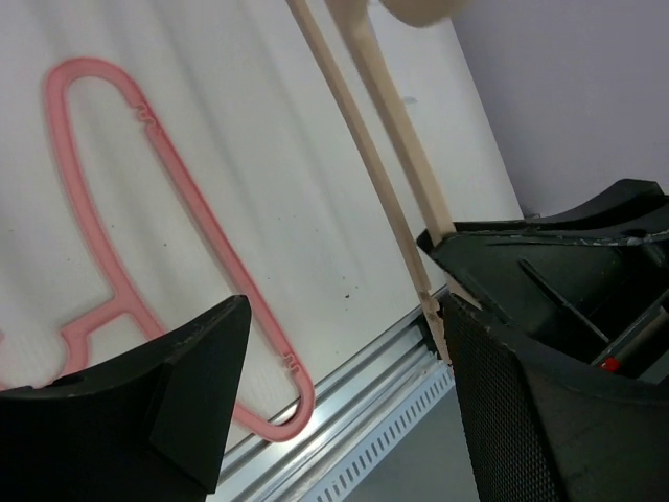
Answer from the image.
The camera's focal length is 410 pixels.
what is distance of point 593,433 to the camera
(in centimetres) approx. 5.8 centimetres
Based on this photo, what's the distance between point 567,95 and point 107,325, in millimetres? approx. 747 millimetres
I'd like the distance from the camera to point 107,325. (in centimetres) approx. 35.0 centimetres
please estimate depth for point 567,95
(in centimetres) approx. 68.1 centimetres
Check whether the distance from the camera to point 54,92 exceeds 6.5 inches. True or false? true
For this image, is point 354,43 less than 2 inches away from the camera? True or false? false
